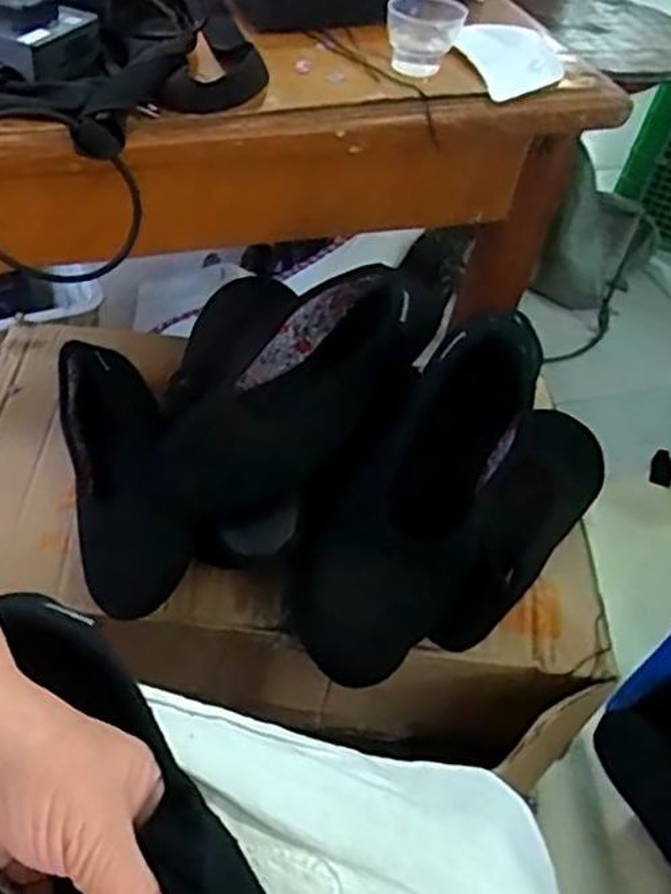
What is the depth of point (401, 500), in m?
0.517
